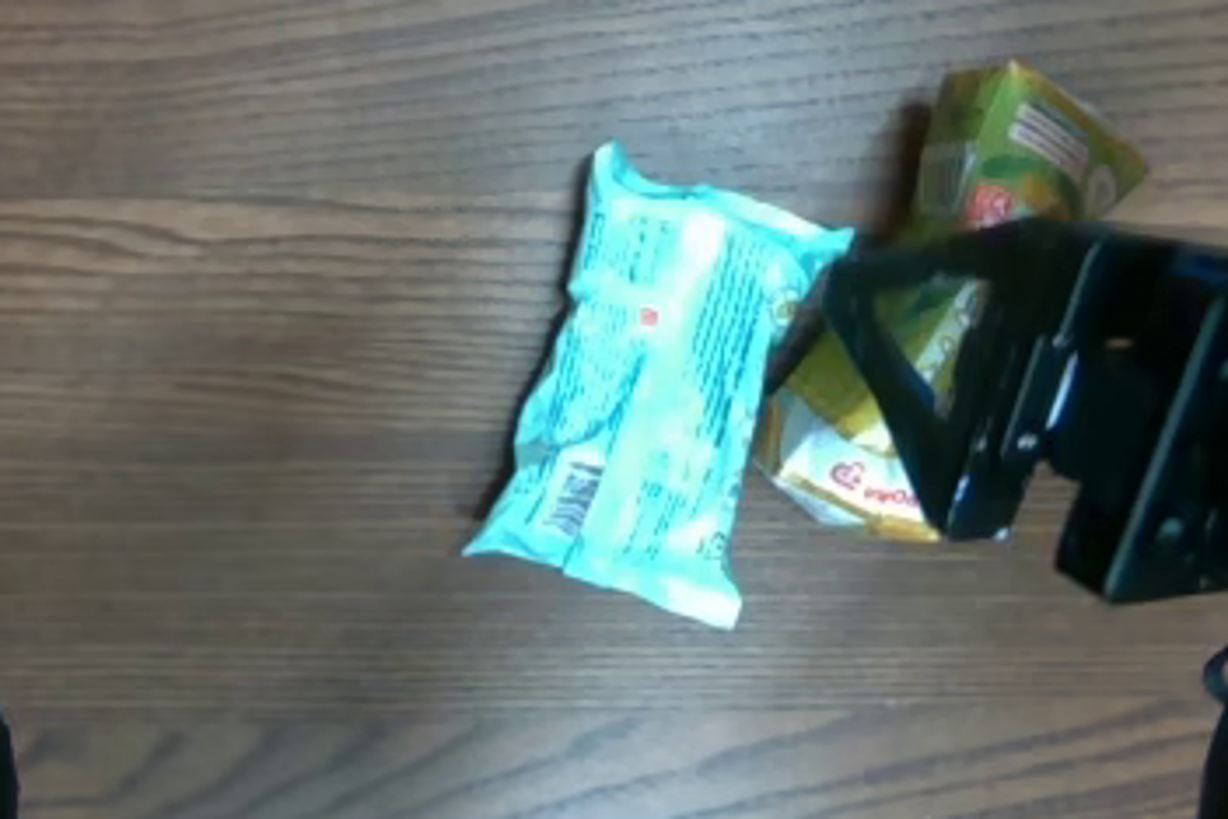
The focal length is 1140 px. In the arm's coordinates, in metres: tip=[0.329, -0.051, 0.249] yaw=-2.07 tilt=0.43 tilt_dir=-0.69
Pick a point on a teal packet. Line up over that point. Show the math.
Teal packet: at (697, 271)
Where the gripper would land: (511, 437)
Offset right in the picture ~ 0.052 m
Offset up in the picture ~ 0.049 m
Picture right, in the arm's axes = (cos(yaw), sin(yaw)) = (cos(-2.07), sin(-2.07)) = (-0.479, -0.878)
Picture up, in the arm's axes = (-sin(yaw), cos(yaw)) = (0.878, -0.479)
Move = offset right * picture right + offset up * picture up = 0.052 * (-0.479, -0.878) + 0.049 * (0.878, -0.479) = (0.018, -0.069) m
Target = tip + move = (0.329, -0.051) + (0.018, -0.069) = (0.347, -0.120) m
Length of the move = sqrt(0.018**2 + (-0.069)**2) = 0.071 m
Already lined up (within 0.02 m)? 0.071 >= 0.02, so no
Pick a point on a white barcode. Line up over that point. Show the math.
White barcode: at (579, 484)
Where the gripper would land: (511, 437)
Offset right in the picture ~ 0.019 m
Offset up in the picture ~ -0.012 m
Picture right, in the arm's axes = (cos(yaw), sin(yaw)) = (cos(-2.07), sin(-2.07)) = (-0.479, -0.878)
Picture up, in the arm's axes = (-sin(yaw), cos(yaw)) = (0.878, -0.479)
Move = offset right * picture right + offset up * picture up = 0.019 * (-0.479, -0.878) + (-0.012) * (0.878, -0.479) = (-0.020, -0.011) m
Target = tip + move = (0.329, -0.051) + (-0.020, -0.011) = (0.309, -0.062) m
Length of the move = sqrt((-0.020)**2 + (-0.011)**2) = 0.023 m
Already lined up (within 0.02 m)? 0.023 >= 0.02, so no
